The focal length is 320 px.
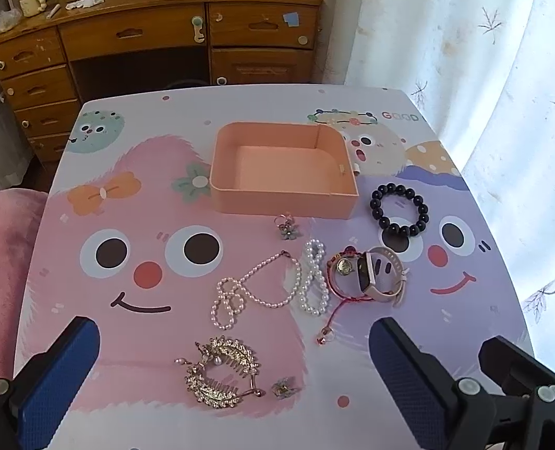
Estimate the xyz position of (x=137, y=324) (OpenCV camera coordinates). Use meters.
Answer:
(-0.148, 0.109, 0.311)

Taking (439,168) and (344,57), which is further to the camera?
(344,57)

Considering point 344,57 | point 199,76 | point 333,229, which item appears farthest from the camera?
point 199,76

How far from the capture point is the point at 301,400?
28.7cm

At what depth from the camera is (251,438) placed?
260mm

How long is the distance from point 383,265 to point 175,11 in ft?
2.937

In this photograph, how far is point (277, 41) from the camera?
90.3 centimetres

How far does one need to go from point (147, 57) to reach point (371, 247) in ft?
3.672

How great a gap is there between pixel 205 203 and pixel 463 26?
1.643 feet

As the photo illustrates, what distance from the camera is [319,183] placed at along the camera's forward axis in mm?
444

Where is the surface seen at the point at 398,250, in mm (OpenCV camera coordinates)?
(159, 33, 398)

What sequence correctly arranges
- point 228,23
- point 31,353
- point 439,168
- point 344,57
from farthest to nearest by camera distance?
point 228,23
point 344,57
point 439,168
point 31,353

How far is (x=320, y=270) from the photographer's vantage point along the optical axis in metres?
0.374

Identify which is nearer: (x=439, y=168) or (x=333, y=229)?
(x=333, y=229)

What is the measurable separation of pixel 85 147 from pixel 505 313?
0.697m

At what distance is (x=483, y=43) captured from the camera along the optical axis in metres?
0.388

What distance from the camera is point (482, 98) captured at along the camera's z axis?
42.1 cm

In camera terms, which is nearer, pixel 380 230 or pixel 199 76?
pixel 380 230

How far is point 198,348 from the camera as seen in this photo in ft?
1.002

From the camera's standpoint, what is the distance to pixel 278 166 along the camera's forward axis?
1.493ft

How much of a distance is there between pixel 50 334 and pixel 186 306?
0.557 ft

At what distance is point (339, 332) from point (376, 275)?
8.6 cm

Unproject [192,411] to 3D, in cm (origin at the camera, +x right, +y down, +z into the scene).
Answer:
(-7.7, 18.4, 26.9)
